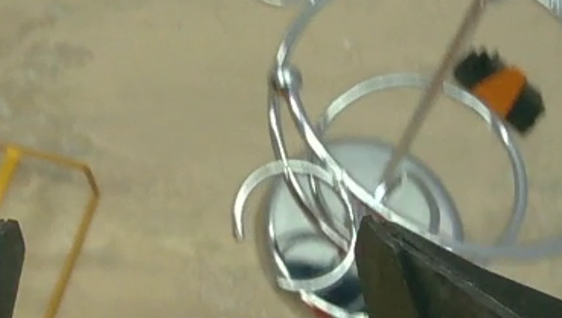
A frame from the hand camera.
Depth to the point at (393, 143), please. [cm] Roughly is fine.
53cm
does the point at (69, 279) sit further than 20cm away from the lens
yes
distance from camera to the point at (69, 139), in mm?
514mm
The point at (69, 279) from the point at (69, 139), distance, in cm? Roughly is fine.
11cm
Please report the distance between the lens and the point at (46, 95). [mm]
527mm
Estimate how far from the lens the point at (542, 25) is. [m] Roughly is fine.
0.60m
